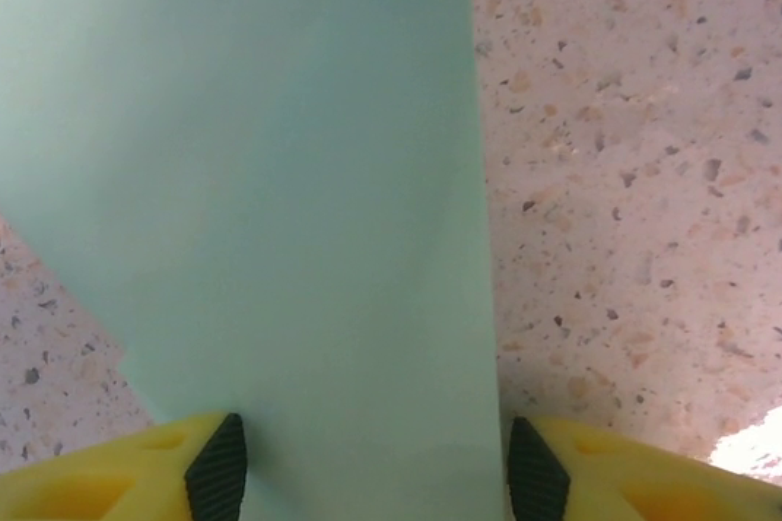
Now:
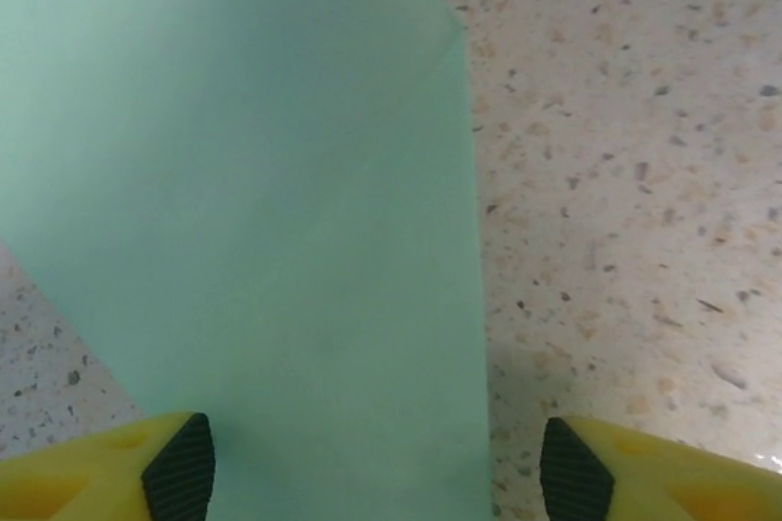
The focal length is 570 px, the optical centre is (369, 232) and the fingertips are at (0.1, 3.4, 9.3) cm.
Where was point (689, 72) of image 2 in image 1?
[778, 53]
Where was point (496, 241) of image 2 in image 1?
[533, 244]
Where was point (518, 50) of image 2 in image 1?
[570, 18]
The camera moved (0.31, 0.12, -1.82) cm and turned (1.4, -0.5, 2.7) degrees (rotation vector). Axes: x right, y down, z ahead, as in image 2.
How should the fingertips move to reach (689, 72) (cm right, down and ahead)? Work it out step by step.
In image 1: (778, 53)
Lens distortion: small
Without the rotation = (778, 53) rotated by (-1.4, 0.5, -2.7) degrees = (774, 48)
Parallax in x = 774 - 689 = 85 px
Pixels from centre = 774 - 369 = 405 px
Depth = (focal length * move right - pixels from centre * move ahead) / parallax = (570 * 0.31 - 405 * (-1.82)) / 85 = (176.7 - (-737.1)) / 85 = 913.8 / 85 = 10.8 cm
Right of the camera = (x - centre x) * depth / focal length = (689 - 369) * 10.8 / 570 = 6.1 cm
Down from the camera = (y - centre y) * depth / focal length = (72 - 232) * 10.8 / 570 = -3.0 cm
From the fingertips = (right, down, depth) - fingertips = (6.1, -3.0, 10.8) - (0.1, 3.4, 9.3) = (6.0, -6.4, 1.5) cm
Between the fingers? no
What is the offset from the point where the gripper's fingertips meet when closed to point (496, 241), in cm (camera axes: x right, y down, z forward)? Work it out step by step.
In image 1: (533, 244)
Lens distortion: small
Without the rotation = (533, 244) rotated by (-1.4, 0.5, -2.7) degrees = (539, 250)
Parallax in x = 539 - 496 = 43 px
Pixels from centre = 539 - 369 = 170 px
Depth = (focal length * move right - pixels from centre * move ahead) / parallax = (570 * 0.31 - 170 * (-1.82)) / 43 = (176.7 - (-309.4)) / 43 = 486.1 / 43 = 11.3 cm
Right of the camera = (x - centre x) * depth / focal length = (496 - 369) * 11.3 / 570 = 2.5 cm
Down from the camera = (y - centre y) * depth / focal length = (241 - 232) * 11.3 / 570 = 0.2 cm
From the fingertips = (right, down, depth) - fingertips = (2.5, 0.2, 11.3) - (0.1, 3.4, 9.3) = (2.4, -3.2, 2.0) cm
Between the fingers? no
